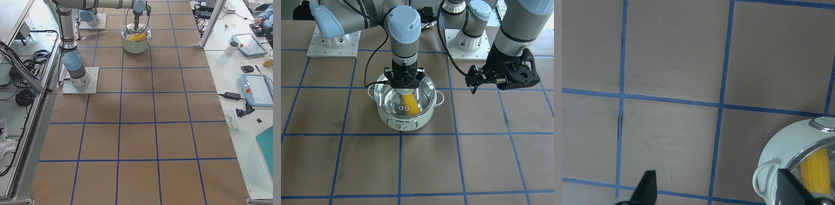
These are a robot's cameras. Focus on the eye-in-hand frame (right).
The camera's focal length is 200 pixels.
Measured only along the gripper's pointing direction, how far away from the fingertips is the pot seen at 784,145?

213 millimetres ahead.

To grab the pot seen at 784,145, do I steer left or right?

I'd say right.

